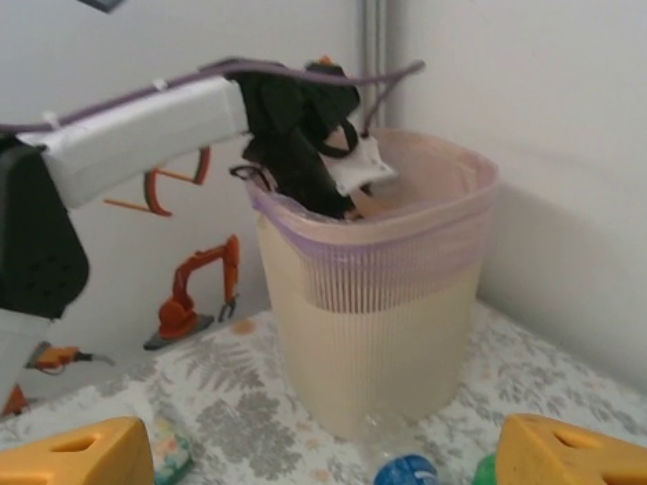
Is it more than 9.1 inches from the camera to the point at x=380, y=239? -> yes
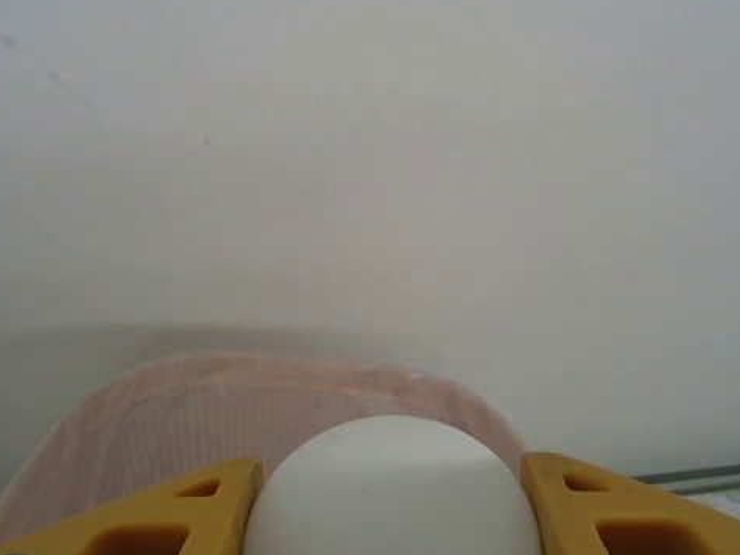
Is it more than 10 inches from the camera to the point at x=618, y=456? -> yes
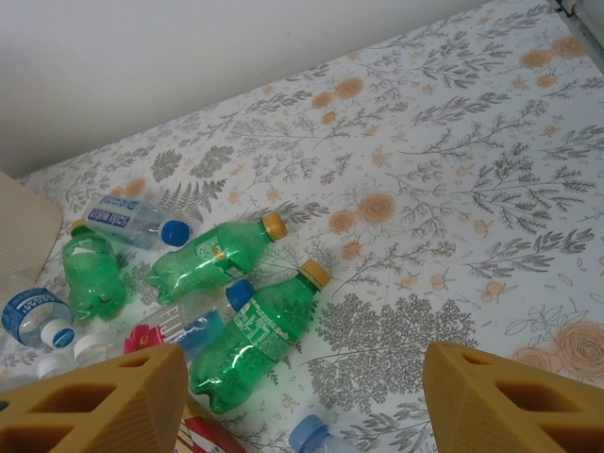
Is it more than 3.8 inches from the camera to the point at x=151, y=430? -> no
